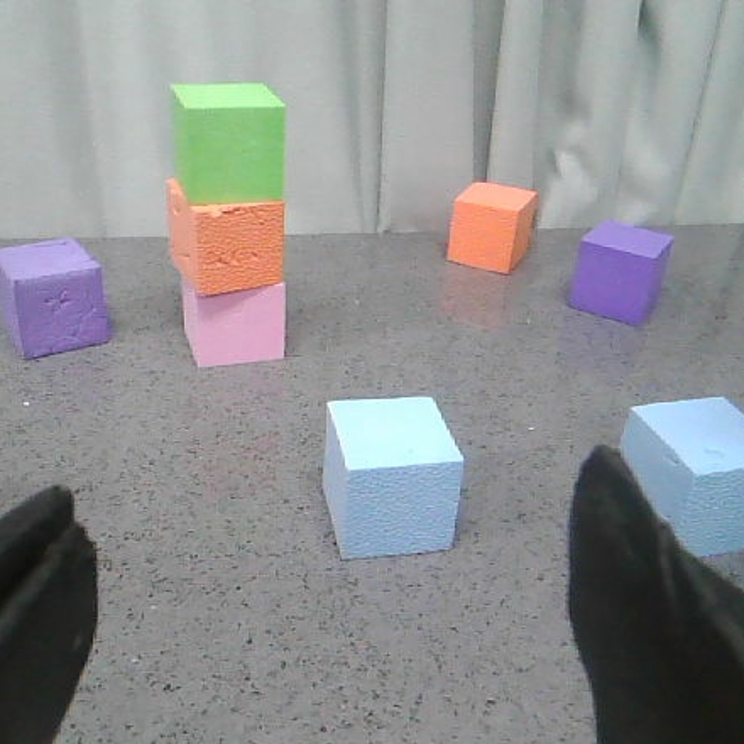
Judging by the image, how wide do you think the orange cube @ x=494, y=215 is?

7.2 cm

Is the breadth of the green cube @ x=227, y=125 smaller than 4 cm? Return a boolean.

false

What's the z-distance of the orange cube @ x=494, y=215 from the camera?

72.6 cm

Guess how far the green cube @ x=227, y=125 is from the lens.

49.7 cm

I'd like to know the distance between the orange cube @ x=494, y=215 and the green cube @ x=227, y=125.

30.4 cm

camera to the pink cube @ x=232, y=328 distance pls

56.9 cm

